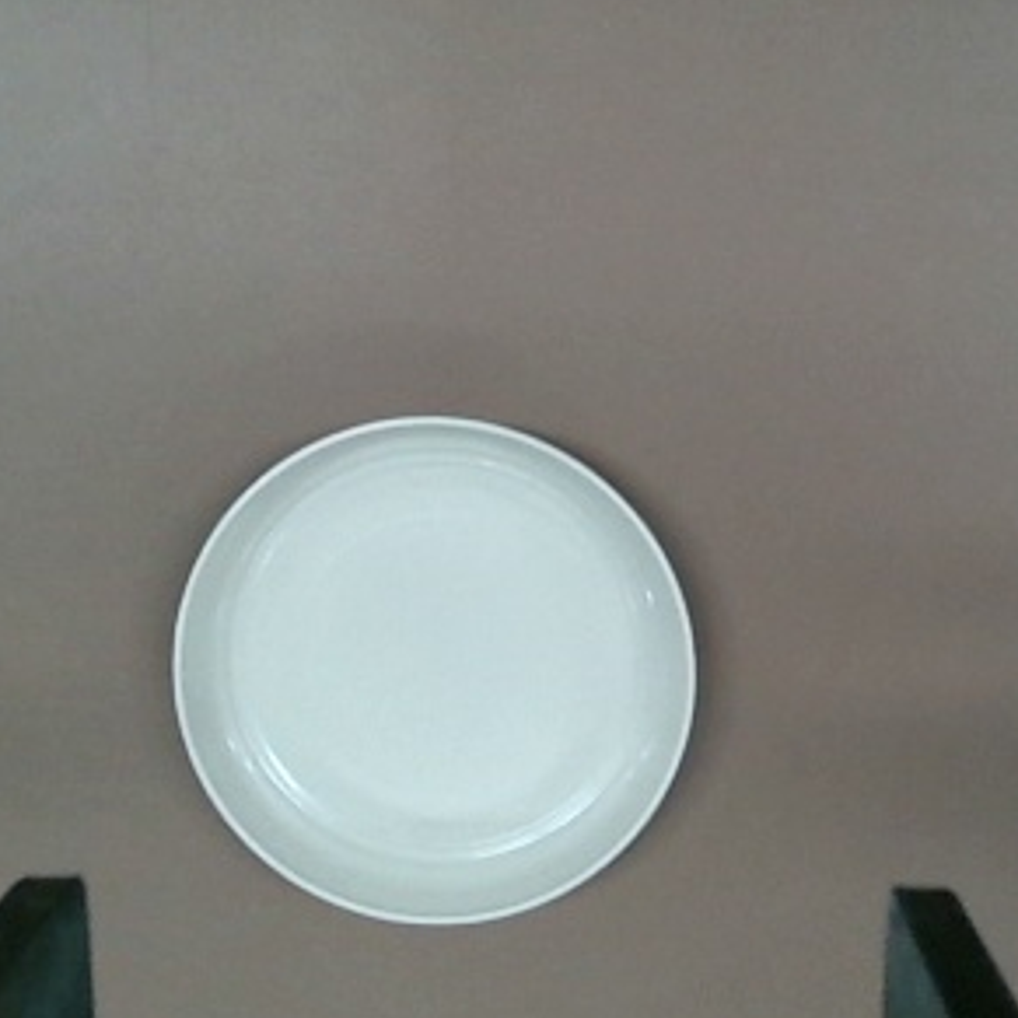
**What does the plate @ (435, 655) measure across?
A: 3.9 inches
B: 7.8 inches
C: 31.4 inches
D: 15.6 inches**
B

